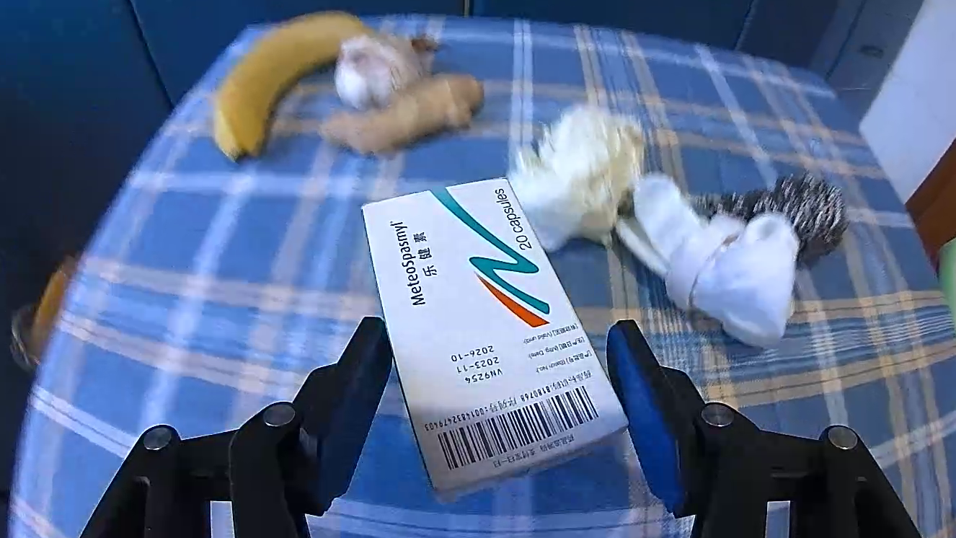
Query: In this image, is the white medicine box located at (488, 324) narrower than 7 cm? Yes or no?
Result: Yes
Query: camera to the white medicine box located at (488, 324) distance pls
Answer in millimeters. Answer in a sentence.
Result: The white medicine box located at (488, 324) sits 111 mm from the camera.
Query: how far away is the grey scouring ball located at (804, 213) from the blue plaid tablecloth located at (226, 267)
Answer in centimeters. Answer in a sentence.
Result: The distance from the blue plaid tablecloth located at (226, 267) to the grey scouring ball located at (804, 213) is 28.2 cm.
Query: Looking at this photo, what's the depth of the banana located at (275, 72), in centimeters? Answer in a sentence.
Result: Looking through the camera, the banana located at (275, 72) is about 25.0 cm away.
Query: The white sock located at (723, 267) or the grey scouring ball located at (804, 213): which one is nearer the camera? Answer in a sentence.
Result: Between the white sock located at (723, 267) and the grey scouring ball located at (804, 213), the lens is nearest to the white sock.
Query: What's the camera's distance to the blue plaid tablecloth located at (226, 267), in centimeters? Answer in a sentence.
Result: Seen from the camera, the blue plaid tablecloth located at (226, 267) lies at a depth of 18.4 cm.
